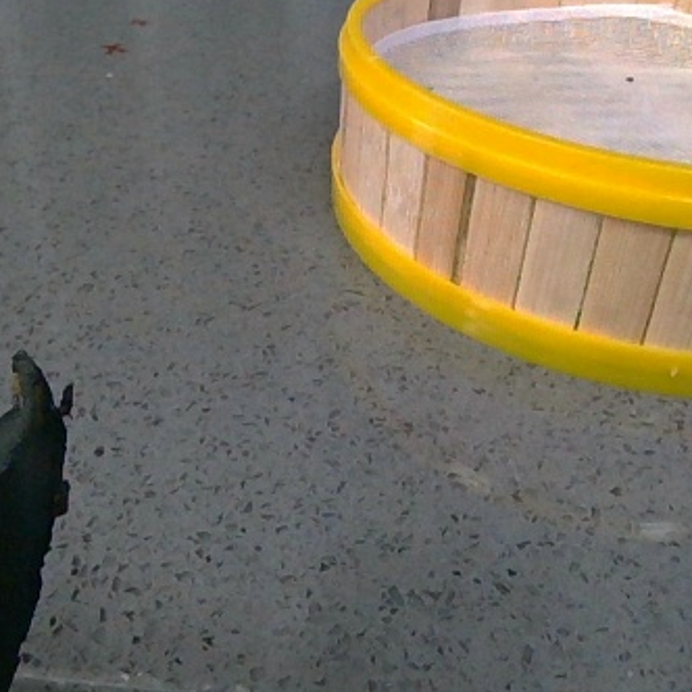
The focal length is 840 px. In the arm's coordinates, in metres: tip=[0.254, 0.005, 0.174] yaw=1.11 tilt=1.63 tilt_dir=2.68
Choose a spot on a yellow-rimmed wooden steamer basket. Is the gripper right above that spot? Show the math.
Yellow-rimmed wooden steamer basket: at (628, 267)
Going straight down, the gripper lands: below the image
Error right in the image ≈ 0.067 m
Error up in the image ≈ 0.104 m
Image right, in the arm's axes = (cos(yaw), sin(yaw)) = (cos(1.11), sin(1.11)) = (0.445, 0.896)
Image up, in the arm's axes = (-sin(yaw), cos(yaw)) = (-0.896, 0.445)
Move = error right * image right + error up * image up = 0.067 * (0.445, 0.896) + 0.104 * (-0.896, 0.445) = (-0.063, 0.106) m
New position = tip + move = (0.254, 0.005) + (-0.063, 0.106) = (0.191, 0.111) m
Length of the move = sqrt((-0.063)^2 + 0.106^2) = 0.123 m
Lined up (within 0.02 m)? 0.123 >= 0.02, so no
